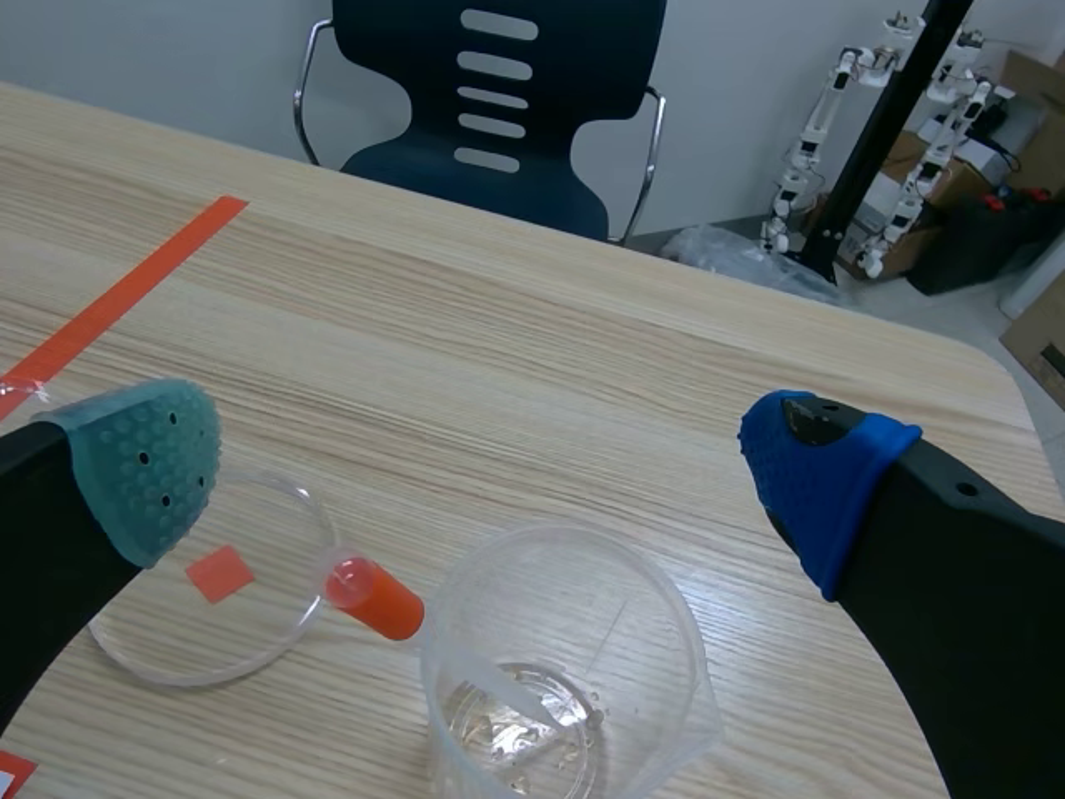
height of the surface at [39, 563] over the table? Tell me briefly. Its height is 17.9 cm.
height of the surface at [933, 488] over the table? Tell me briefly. It's 20.3 cm up.
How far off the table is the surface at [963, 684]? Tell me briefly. Its height is 19.1 cm.
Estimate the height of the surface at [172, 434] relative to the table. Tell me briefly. It's 17.7 cm up.
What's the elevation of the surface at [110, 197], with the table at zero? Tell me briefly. Its height is 0.0 cm.
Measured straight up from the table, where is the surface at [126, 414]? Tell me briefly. It's 18.4 cm up.
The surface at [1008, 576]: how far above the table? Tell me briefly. Its height is 20.5 cm.
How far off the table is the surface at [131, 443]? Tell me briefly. It's 18.1 cm up.
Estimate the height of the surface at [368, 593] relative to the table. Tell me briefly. Its height is 13.3 cm.
